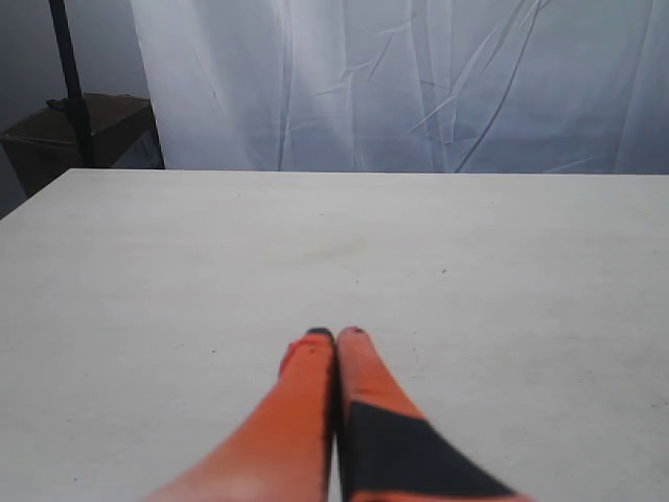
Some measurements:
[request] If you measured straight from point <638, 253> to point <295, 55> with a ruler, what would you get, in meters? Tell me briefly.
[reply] Roughly 0.509 m in a straight line.
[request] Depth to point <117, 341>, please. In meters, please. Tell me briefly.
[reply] 0.408 m from the camera.
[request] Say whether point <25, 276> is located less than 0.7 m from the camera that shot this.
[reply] yes
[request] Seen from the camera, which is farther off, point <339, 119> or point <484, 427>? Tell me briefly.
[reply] Probably point <339, 119>.
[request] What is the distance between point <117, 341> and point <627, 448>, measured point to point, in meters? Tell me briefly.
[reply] I get 0.364 m.
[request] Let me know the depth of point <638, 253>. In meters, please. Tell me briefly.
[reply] Estimated at 0.507 m.
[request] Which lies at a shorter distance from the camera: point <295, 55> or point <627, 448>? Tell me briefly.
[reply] Point <627, 448>, it seems.
